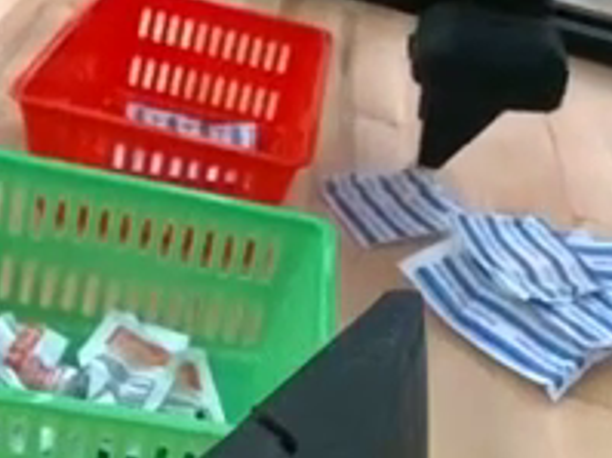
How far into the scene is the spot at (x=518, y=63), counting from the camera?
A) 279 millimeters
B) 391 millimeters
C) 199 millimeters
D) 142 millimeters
B)
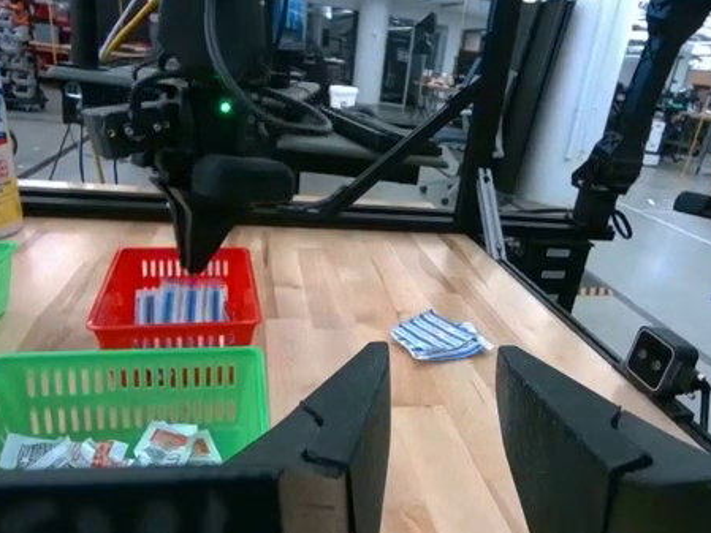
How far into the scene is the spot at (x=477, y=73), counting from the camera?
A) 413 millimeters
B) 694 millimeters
B)
